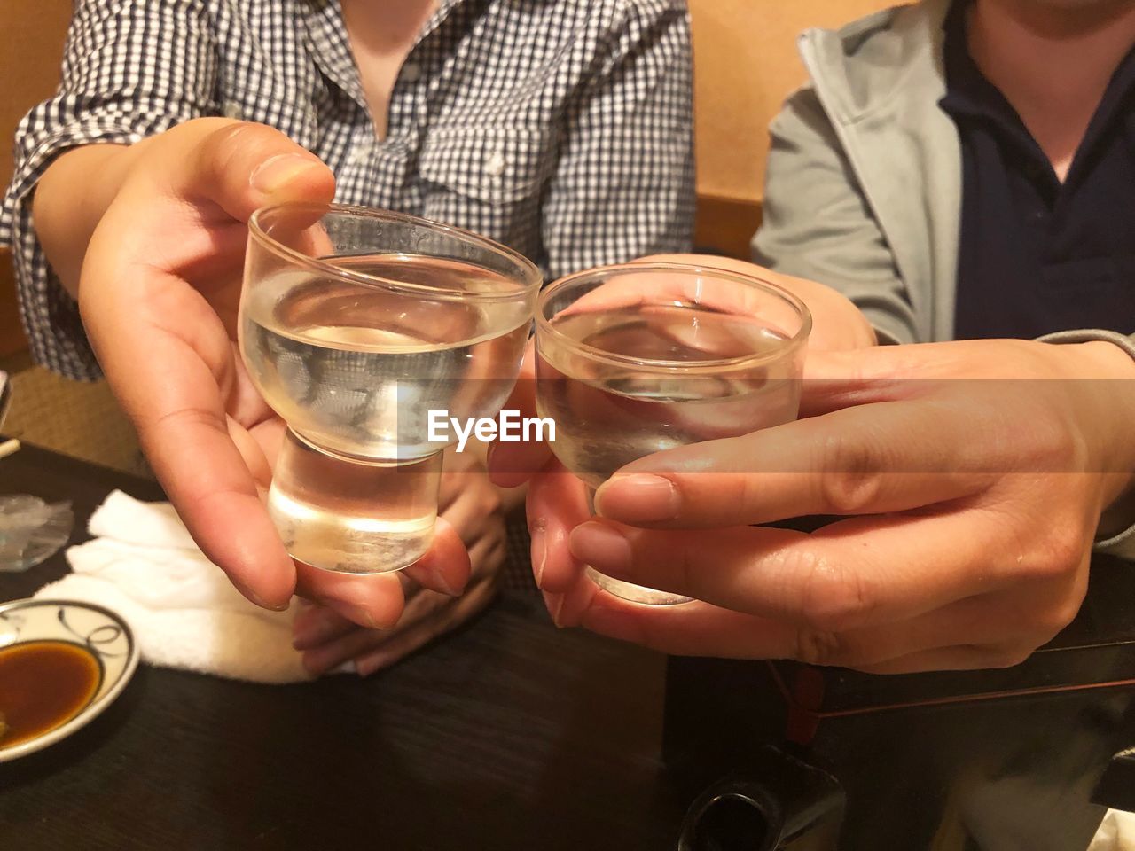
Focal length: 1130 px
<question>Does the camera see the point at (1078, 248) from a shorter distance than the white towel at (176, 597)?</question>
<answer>no</answer>
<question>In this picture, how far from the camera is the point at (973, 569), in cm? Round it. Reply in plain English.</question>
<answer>The camera is separated from the point at (973, 569) by 23 cm.</answer>
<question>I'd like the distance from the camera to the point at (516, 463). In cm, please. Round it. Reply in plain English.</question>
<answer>The camera sees the point at (516, 463) at a depth of 28 cm.</answer>
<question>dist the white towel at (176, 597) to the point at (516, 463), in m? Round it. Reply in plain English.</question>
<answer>The white towel at (176, 597) and the point at (516, 463) are 0.12 m apart.</answer>
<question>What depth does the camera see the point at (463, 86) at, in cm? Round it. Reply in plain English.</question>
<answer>The distance between the lens and the point at (463, 86) is 48 cm.</answer>
